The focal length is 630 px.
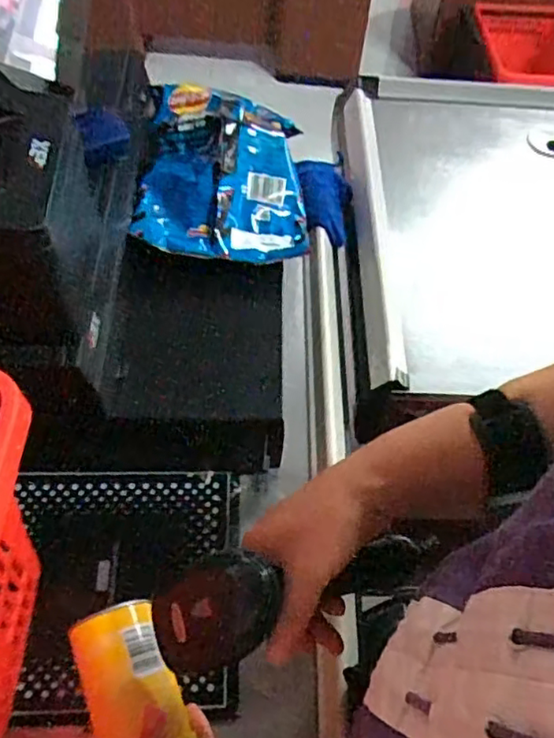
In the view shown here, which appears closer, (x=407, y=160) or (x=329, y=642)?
(x=329, y=642)

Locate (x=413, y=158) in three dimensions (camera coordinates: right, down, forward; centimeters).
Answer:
(22.1, -33.6, 106.0)

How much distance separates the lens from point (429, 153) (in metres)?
1.057

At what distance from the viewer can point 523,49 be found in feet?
7.025

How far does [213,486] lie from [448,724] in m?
0.417

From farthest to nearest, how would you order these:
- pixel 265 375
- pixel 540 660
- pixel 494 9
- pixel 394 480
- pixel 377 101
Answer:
pixel 494 9
pixel 377 101
pixel 265 375
pixel 394 480
pixel 540 660

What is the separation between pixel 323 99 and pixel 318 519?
2.159 m

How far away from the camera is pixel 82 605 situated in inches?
21.53

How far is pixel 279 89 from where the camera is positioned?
2294mm

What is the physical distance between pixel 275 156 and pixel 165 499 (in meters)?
0.360

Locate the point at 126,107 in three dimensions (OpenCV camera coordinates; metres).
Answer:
(-0.151, -0.259, 0.669)

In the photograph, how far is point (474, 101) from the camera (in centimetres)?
98.9

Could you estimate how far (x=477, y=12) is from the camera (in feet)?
6.857

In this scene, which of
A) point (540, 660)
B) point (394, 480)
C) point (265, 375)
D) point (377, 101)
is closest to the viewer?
point (540, 660)

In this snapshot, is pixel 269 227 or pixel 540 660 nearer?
pixel 540 660

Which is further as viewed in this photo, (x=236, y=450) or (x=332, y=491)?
(x=236, y=450)

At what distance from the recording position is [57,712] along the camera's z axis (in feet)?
1.631

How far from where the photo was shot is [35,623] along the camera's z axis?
53.7cm

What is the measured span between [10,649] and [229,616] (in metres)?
0.180

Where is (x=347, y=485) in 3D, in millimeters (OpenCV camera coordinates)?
(44, 74, 388)

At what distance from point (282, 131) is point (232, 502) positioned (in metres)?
0.393

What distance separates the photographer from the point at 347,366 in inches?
29.71

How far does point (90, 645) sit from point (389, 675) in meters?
0.256
